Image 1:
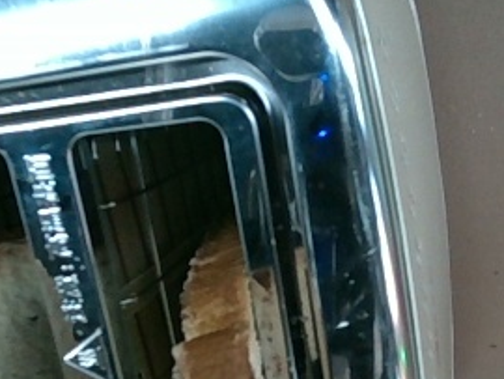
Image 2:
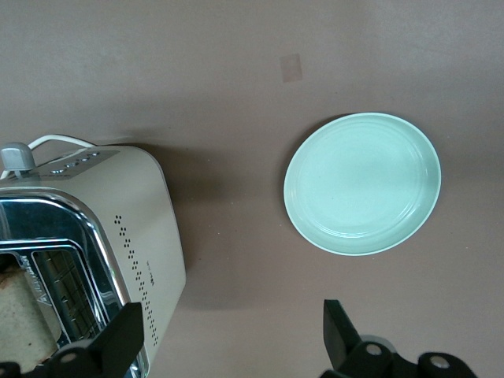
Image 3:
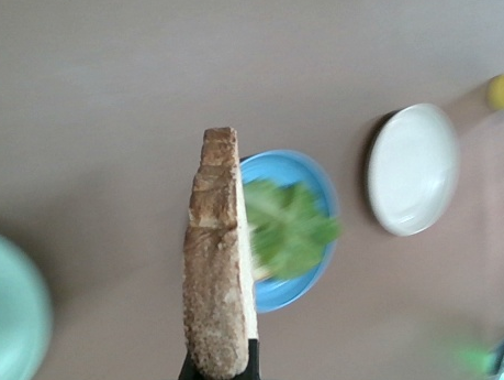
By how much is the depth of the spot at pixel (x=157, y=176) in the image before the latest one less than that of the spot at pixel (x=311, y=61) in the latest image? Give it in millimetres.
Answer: 169
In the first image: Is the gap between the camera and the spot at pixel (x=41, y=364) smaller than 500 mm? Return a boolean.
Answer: true
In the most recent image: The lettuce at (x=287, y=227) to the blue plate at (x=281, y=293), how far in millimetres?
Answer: 87
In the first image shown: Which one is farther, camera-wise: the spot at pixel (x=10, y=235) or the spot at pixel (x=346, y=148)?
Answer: spot at pixel (x=10, y=235)
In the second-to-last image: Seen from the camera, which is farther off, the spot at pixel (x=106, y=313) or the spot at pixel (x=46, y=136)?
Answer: spot at pixel (x=46, y=136)
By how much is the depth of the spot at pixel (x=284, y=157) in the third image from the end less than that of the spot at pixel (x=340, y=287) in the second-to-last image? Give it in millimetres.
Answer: 335
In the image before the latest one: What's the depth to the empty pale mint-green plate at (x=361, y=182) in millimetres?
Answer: 408
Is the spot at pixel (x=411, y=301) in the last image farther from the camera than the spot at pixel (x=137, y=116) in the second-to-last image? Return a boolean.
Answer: true
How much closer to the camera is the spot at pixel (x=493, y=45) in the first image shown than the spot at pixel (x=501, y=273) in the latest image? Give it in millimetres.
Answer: 586
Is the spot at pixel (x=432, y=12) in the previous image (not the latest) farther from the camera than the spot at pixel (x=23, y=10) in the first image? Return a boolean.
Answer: true
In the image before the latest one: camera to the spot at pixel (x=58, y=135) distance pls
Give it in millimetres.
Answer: 412
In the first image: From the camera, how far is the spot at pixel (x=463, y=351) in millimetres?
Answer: 335
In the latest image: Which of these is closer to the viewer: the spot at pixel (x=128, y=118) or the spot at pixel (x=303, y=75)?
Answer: spot at pixel (x=128, y=118)
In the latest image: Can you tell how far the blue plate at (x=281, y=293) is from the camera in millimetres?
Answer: 552
